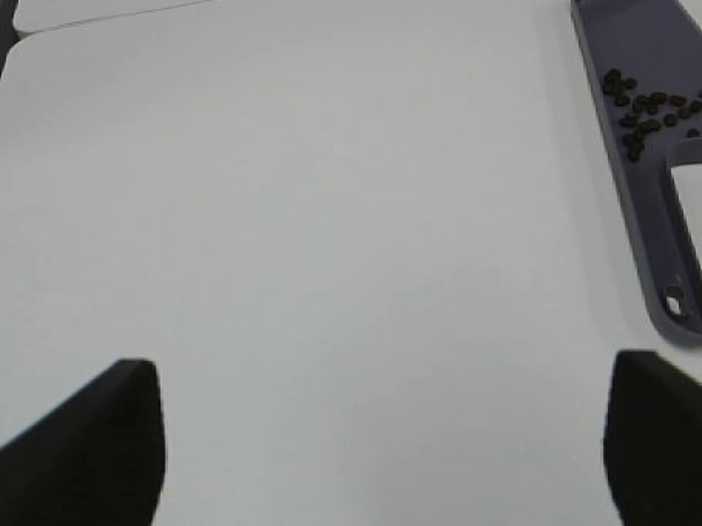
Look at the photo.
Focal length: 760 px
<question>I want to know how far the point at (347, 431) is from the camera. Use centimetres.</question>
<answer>roughly 41.2 cm</answer>
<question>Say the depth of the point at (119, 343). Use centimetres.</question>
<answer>roughly 46.8 cm</answer>
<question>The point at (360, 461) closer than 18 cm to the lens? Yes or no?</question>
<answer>no</answer>
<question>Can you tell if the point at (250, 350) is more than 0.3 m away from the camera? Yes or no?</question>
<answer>yes</answer>
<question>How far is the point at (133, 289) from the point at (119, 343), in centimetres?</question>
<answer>roughly 3.9 cm</answer>
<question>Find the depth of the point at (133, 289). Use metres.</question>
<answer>roughly 0.492 m</answer>
